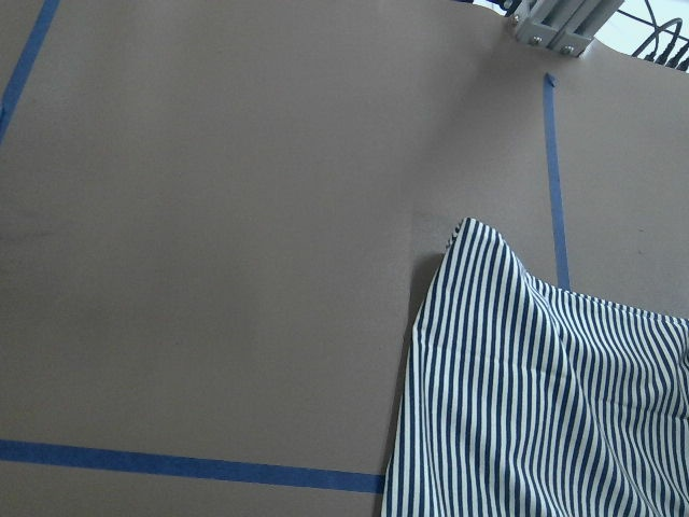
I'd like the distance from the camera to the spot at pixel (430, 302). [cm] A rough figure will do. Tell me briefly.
Measured from the camera, the spot at pixel (430, 302) is 34 centimetres away.
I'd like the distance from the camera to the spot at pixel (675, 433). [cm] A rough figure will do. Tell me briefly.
Measured from the camera, the spot at pixel (675, 433) is 34 centimetres away.
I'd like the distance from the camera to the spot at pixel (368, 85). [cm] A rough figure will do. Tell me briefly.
Measured from the camera, the spot at pixel (368, 85) is 40 centimetres away.
